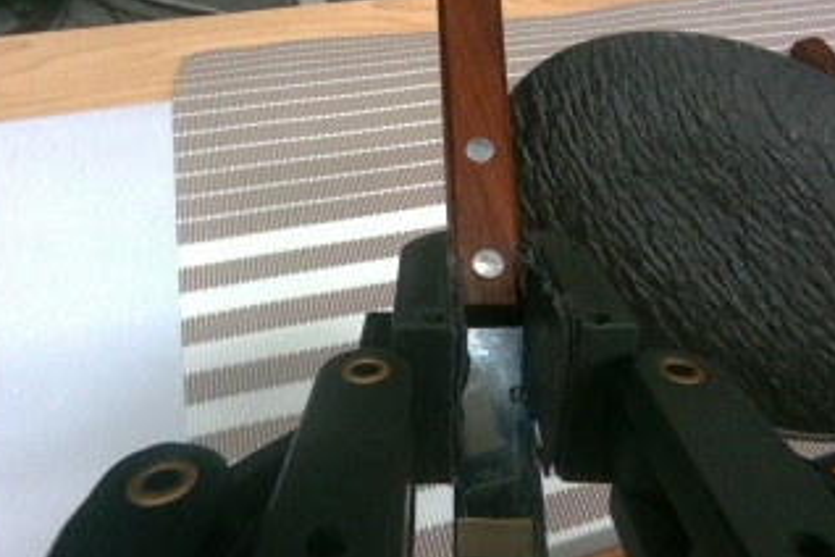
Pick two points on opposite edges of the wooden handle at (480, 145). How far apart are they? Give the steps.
True span ≈ 1.1 cm
Edges: (446, 148), (509, 144)
Apparent span = √((509 - 446)² + (148 - 144)²) = 63 px
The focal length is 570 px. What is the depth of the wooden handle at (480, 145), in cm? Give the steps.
Depth = focal length × true span / apparent span = 570 × 1.1 / 63 = 10.0 cm
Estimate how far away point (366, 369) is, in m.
0.074
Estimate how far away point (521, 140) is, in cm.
24.5
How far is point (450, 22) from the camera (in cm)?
11.8
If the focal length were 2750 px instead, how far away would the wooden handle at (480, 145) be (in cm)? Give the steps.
Depth = focal length × true span / apparent span = 2750 × 1.1 / 63 = 48.0 cm
